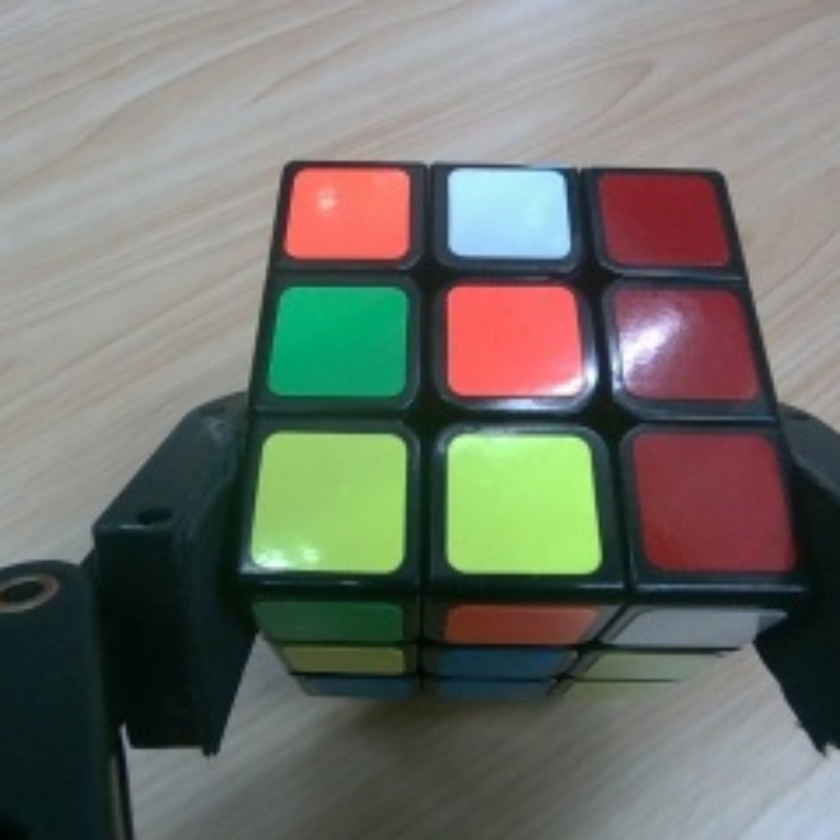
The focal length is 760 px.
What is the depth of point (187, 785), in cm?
12.6
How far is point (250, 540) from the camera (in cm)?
7.6
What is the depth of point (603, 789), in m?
0.127
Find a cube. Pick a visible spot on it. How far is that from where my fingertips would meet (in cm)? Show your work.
Where the fingertips would meet: pixel (492, 464), depth ≈ 11.2 cm
Cube: pixel (516, 393), depth ≈ 8.4 cm
Ahead = object depth - fingertip depth = 8.4 - 11.2 = -2.8 cm
Right of the fingertips ≈ 0.0 cm
Down from the fingertips ≈ -0.9 cm
Total distance = √(ahead² + right² + down²) = √((-2.8)² + 0.0² + (-0.9)²) = 2.9 cm
